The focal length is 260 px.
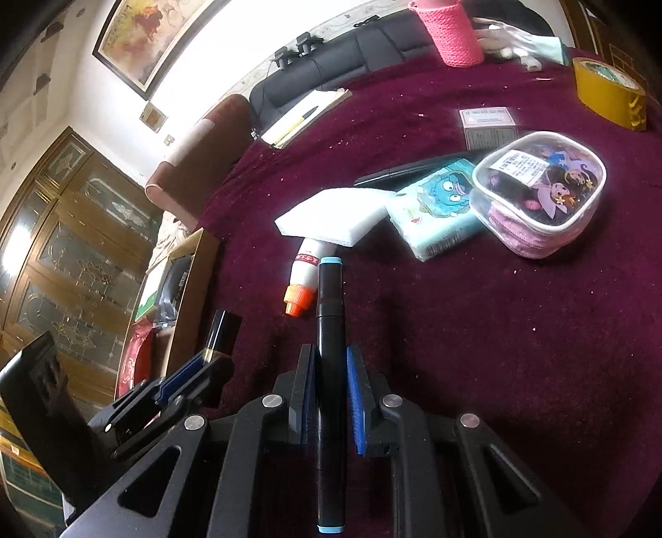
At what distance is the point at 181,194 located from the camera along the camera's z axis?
116.3 cm

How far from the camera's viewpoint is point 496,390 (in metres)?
0.103

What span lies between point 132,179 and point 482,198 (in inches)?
146.27

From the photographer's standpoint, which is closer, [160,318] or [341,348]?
[341,348]

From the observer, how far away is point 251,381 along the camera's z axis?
0.201m

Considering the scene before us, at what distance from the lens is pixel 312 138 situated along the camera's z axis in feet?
1.244

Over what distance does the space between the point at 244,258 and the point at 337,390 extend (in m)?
0.232

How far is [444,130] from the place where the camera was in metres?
0.214

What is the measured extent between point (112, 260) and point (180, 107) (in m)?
1.923

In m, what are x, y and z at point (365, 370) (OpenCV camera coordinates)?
(0.016, 0.035, 0.099)

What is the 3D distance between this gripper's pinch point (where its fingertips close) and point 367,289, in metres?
0.068

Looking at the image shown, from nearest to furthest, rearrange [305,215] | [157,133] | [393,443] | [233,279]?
[393,443] < [305,215] < [233,279] < [157,133]

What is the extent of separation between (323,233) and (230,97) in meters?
1.923

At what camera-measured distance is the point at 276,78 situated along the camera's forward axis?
1.130 m

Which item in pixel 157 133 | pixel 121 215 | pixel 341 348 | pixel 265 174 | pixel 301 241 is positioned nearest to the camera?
pixel 341 348

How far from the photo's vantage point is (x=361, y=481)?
116 mm

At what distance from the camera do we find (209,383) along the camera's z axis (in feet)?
0.459

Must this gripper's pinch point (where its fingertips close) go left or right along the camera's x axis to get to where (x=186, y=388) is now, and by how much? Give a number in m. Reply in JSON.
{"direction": "left", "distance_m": 0.086}

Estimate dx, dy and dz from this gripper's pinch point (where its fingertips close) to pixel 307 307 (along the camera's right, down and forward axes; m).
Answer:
(-0.017, -0.019, 0.069)

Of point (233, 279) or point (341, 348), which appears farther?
point (233, 279)

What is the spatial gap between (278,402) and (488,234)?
0.523 feet

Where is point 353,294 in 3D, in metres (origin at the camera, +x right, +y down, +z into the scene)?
(0.019, 0.007, 0.186)

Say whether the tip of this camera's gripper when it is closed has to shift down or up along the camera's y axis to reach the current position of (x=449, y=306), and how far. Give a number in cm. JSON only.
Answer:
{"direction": "up", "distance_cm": 2.3}

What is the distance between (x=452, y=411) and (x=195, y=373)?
6.53 inches

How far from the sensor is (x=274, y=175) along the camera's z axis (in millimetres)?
382

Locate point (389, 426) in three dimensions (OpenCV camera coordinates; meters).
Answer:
(0.020, 0.046, 0.072)

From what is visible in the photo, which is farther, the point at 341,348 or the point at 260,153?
the point at 260,153
